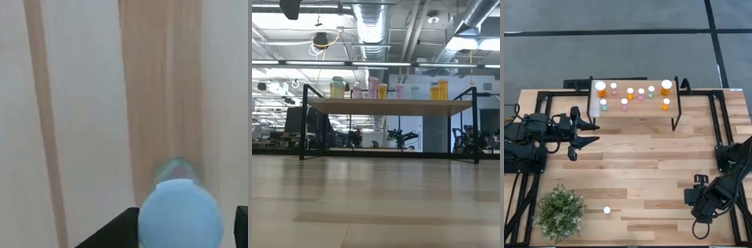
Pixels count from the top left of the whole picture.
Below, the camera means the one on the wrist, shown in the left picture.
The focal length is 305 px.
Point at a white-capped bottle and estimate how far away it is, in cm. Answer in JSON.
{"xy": [179, 221], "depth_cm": 8.7}
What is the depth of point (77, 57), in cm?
14.0
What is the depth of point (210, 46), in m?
0.135
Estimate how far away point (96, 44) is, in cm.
13.8
